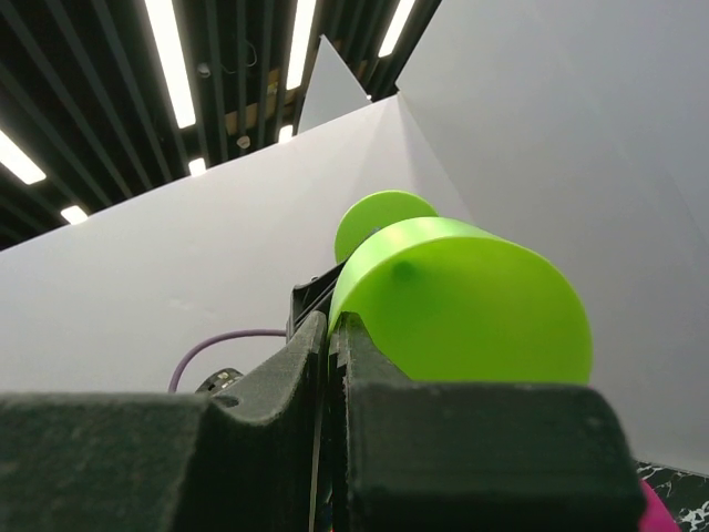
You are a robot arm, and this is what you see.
The point at (646,248) sits 68.0 cm from the camera.
The distance from the camera to the point at (459,132) is 93.4 cm.
The Euclidean distance from the point at (646,248) to the point at (182,167) measures 314.2 cm.
The camera sees the point at (548,150) at a depth of 76.0 cm.
Of the point at (155,416) and the point at (32,123), the one nearer the lens is the point at (155,416).
